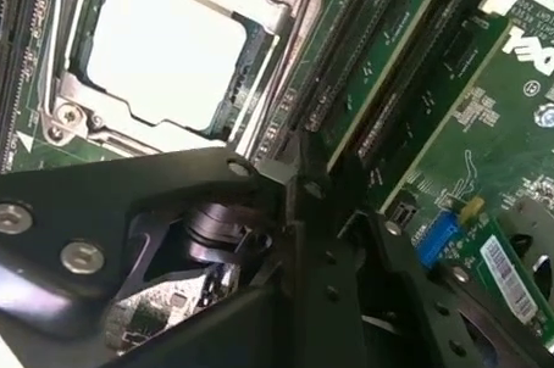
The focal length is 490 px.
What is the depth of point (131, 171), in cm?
9.8
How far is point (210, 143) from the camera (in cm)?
16.6
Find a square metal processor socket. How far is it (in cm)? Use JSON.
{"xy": [166, 50], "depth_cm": 15.0}
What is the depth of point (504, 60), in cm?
15.3
